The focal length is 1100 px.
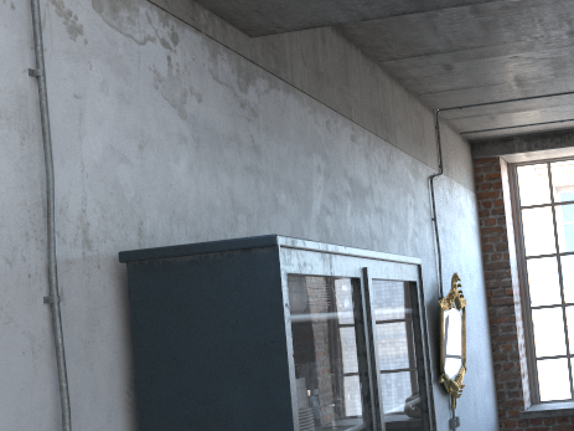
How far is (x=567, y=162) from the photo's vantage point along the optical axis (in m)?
12.8

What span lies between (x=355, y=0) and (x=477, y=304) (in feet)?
23.1

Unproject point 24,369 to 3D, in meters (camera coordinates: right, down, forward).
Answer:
(-0.75, 0.44, 3.28)

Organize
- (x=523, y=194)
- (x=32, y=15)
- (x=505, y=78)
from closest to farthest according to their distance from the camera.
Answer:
(x=32, y=15) < (x=505, y=78) < (x=523, y=194)

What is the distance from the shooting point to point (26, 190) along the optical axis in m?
3.41

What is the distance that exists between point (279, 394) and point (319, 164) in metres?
2.92

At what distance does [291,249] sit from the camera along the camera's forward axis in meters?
3.85

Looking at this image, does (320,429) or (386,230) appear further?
(386,230)

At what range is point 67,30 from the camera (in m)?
3.76

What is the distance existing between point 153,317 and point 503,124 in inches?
321

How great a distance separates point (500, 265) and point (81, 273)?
29.8 ft

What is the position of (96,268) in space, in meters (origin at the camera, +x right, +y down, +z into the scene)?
(-0.63, 0.18, 3.75)

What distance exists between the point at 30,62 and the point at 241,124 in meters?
1.82

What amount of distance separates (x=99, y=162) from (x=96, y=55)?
379mm

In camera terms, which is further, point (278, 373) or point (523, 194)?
point (523, 194)

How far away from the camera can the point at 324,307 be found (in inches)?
166

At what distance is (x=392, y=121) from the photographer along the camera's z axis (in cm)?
845

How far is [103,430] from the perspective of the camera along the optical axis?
12.1 feet

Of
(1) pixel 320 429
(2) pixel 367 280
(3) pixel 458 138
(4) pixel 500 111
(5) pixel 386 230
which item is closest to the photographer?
(1) pixel 320 429

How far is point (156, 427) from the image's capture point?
376 cm

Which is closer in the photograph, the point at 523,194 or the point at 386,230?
the point at 386,230

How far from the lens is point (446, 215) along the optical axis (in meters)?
10.3

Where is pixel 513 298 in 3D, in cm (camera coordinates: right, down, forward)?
(254, 93, 1214)
